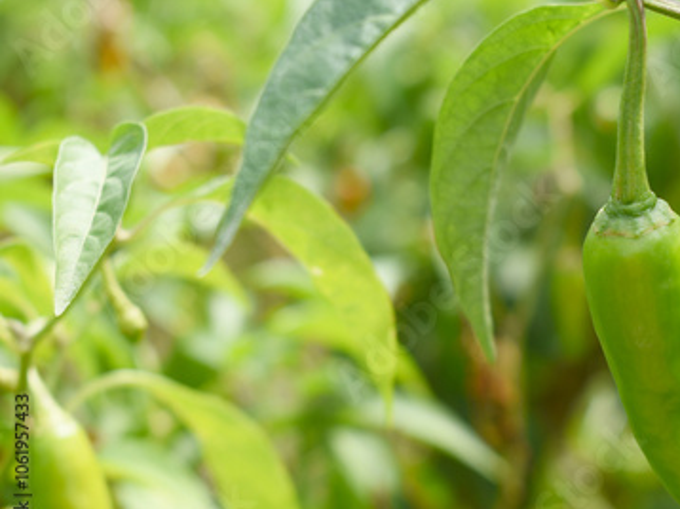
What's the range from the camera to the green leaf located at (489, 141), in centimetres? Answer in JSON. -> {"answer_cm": 33.4}
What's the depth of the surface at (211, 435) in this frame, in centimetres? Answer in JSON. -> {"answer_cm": 40.3}
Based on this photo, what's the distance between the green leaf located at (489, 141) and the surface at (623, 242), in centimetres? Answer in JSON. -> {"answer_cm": 5.0}
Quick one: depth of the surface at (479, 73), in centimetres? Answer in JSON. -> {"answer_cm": 32.7}
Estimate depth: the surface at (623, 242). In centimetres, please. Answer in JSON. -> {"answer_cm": 29.8}
